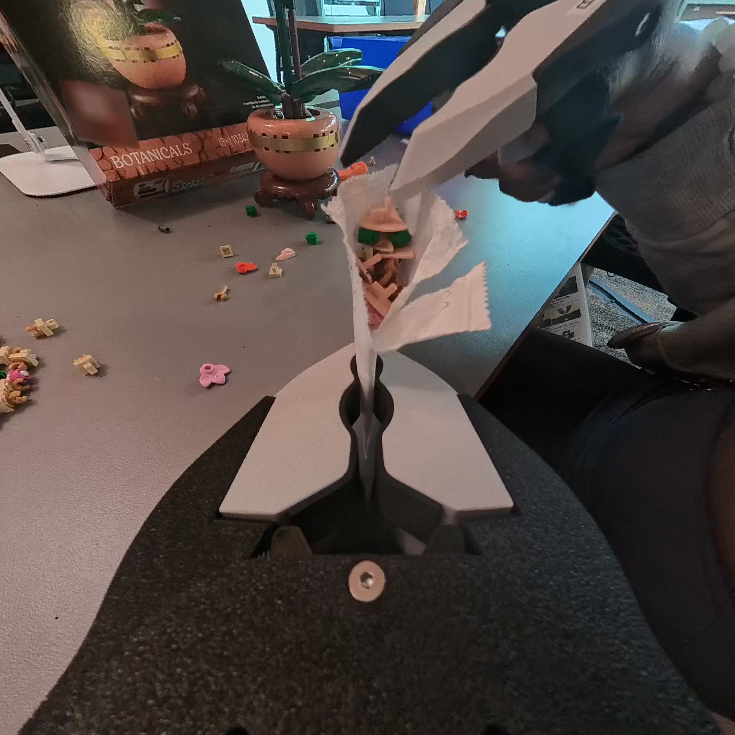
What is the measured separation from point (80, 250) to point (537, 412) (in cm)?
42.8

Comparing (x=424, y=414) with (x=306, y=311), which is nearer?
(x=424, y=414)

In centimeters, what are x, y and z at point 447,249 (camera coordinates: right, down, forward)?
(2.9, -4.2, 11.0)

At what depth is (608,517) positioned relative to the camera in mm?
205

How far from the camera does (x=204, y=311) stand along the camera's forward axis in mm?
205

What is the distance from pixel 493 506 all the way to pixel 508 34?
0.531 ft

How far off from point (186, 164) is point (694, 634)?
1.583 ft

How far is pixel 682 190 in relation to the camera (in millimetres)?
184

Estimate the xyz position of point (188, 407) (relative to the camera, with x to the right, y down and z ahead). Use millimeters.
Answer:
(-90, 20, 156)

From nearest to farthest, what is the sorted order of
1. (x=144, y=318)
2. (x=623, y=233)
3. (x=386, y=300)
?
(x=386, y=300)
(x=144, y=318)
(x=623, y=233)

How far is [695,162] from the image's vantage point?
17.3 centimetres

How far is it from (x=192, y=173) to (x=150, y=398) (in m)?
0.26

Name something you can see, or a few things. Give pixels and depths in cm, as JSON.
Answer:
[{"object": "brick-built flower pot", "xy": [294, 147], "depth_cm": 25.5}, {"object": "grey table", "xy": [119, 437], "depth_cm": 14.4}, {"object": "product box", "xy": [159, 155], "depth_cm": 27.3}, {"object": "torn white paper bag", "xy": [433, 314], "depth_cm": 9.4}]

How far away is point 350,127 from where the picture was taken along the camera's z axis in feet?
0.44

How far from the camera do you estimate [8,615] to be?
101 millimetres

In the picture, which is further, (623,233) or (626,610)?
(623,233)

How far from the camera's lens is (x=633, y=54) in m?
0.13

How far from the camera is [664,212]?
19.7 cm
